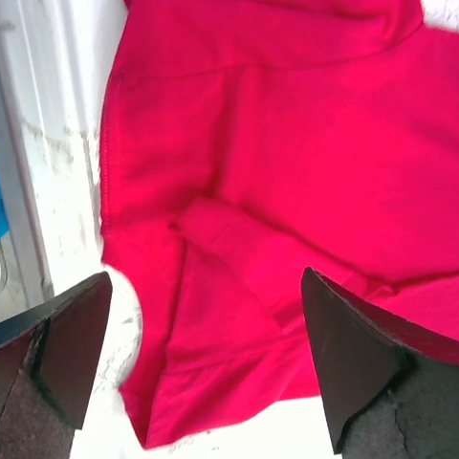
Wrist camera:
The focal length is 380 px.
1. Check: the red cloth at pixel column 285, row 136 lies to the left of the end effector?
no
2. would 300 millimeters of forward travel leave the gripper short of the red cloth
no
